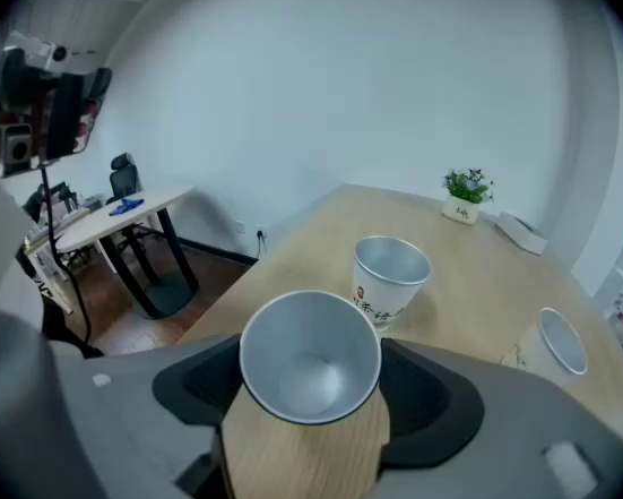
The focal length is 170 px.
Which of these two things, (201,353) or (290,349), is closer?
(201,353)

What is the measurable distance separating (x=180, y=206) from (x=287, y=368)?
1881mm

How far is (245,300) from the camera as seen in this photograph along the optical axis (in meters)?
0.209

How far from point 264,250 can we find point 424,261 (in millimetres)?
1224

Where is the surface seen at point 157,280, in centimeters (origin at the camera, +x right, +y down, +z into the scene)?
(-145.0, 27.5, 126.9)

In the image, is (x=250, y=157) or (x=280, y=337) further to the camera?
(x=250, y=157)

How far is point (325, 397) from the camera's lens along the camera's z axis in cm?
9.4

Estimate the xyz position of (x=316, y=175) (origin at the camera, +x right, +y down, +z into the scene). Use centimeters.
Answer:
(2.4, -39.3, 87.4)

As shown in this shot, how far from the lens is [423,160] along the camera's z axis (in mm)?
650

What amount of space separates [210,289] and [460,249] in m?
1.522

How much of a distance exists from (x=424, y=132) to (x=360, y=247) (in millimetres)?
801

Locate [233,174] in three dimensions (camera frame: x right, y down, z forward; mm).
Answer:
(-523, -506, 1044)

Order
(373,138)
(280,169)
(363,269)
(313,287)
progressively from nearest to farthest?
(363,269) < (313,287) < (373,138) < (280,169)

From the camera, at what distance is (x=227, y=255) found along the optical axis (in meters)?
1.489

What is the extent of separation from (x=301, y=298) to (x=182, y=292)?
1552 mm

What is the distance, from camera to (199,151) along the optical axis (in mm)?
1043

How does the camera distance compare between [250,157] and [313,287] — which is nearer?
[313,287]

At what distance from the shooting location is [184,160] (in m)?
1.128

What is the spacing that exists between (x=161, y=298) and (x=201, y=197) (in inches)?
36.06

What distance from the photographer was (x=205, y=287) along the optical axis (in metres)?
1.253

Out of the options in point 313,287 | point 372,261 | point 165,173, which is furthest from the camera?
point 165,173

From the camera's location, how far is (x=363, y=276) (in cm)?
14.0

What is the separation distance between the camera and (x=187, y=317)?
1.019 meters
